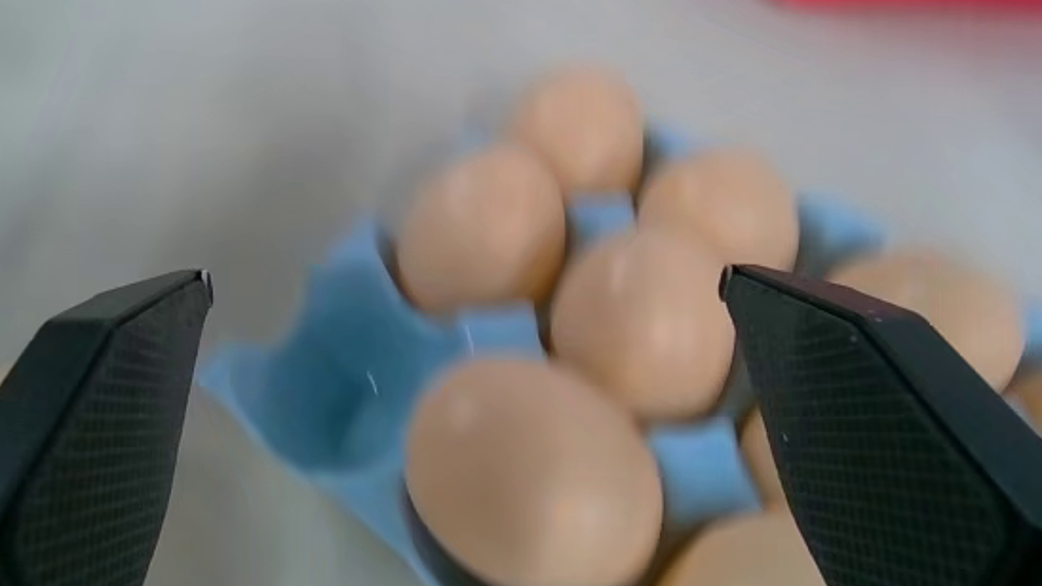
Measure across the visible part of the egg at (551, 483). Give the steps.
Physical size ≈ 4.6 cm
Edge pixels: (405, 483), (660, 483)
Size in the image = 660 - 405 = 255 px
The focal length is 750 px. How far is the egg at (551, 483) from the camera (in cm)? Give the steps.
Distance from the camera = focal length * physical size / size in the image = 750 * 4.6 / 255 = 13.5 cm
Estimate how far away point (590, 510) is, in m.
0.127
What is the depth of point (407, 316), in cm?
17.7
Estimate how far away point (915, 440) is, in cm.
6.3
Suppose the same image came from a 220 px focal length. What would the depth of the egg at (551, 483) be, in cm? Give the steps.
Distance from the camera = focal length * physical size / size in the image = 220 * 4.6 / 255 = 4.0 cm
